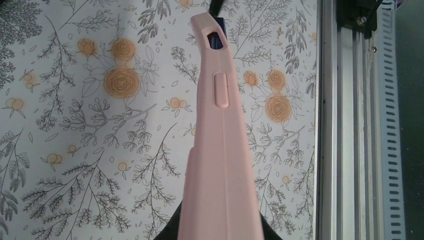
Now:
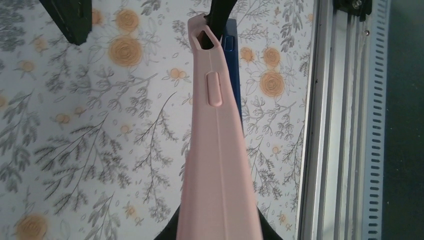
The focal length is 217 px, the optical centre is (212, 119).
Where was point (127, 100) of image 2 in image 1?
[124, 135]
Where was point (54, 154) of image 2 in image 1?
[45, 199]
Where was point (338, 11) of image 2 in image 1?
[342, 28]
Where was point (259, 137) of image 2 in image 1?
[268, 167]
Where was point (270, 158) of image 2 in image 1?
[280, 188]
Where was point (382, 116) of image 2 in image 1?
[397, 136]
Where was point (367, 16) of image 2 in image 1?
[373, 32]
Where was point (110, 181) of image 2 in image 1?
[107, 225]
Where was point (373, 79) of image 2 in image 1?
[384, 97]
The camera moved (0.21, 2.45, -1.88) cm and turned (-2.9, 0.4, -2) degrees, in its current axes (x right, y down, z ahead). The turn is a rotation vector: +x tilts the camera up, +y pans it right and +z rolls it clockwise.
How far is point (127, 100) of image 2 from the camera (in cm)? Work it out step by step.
Match in image 1: (124, 135)
Lens distortion: small
With the camera's turn undone = (124, 135) rotated by (2.9, -0.4, 2) degrees = (122, 121)
Parallax in y = 121 - 100 = 21 px
Pixels from centre = 121 - 119 = 2 px
Depth = (focal length * move down - pixels from centre * move ahead) / parallax = (217 * 2.45 - 2 * (-1.88)) / 21 = (531.65 - (-3.76)) / 21 = 535.41 / 21 = 25.5 cm
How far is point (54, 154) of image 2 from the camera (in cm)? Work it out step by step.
Match in image 1: (45, 199)
Lens distortion: small
With the camera's turn undone = (45, 199) rotated by (2.9, -0.4, 2) degrees = (43, 181)
Parallax in y = 181 - 154 = 27 px
Pixels from centre = 181 - 119 = 62 px
Depth = (focal length * move down - pixels from centre * move ahead) / parallax = (217 * 2.45 - 62 * (-1.88)) / 27 = (531.65 - (-116.56)) / 27 = 648.21 / 27 = 24.0 cm
